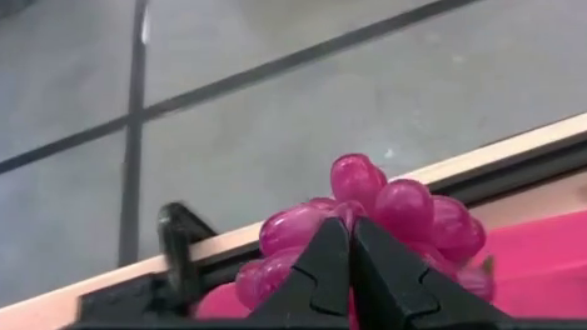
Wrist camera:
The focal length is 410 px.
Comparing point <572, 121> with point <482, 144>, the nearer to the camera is point <572, 121>.
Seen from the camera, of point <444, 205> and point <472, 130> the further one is point <472, 130>.
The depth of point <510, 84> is 1.27m.
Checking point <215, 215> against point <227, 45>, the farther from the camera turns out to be point <227, 45>.
